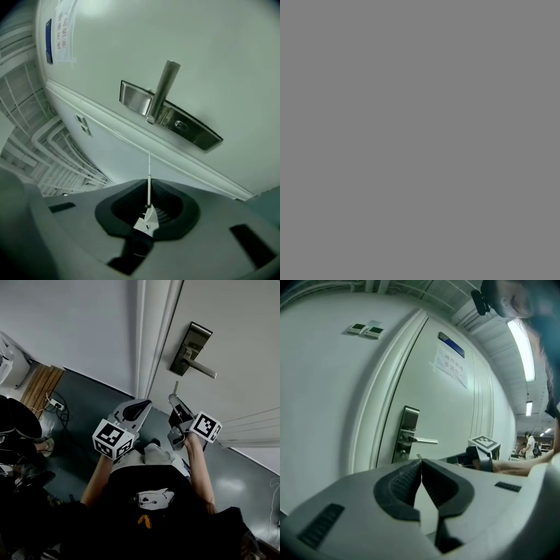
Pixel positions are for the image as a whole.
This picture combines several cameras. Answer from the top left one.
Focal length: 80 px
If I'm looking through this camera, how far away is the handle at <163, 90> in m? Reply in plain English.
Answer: Seen from the camera, the handle at <163, 90> lies at a depth of 0.123 m.
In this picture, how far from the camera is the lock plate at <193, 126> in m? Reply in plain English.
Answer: In this image, the depth of the lock plate at <193, 126> is roughly 0.187 m.
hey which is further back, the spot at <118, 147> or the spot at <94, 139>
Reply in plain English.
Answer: Between the spot at <118, 147> and the spot at <94, 139>, the object deeper in the scene is the spot at <94, 139>.
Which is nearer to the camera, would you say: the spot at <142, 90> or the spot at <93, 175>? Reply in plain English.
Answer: Between the spot at <93, 175> and the spot at <142, 90>, the nearer to the camera turns out to be the spot at <142, 90>.
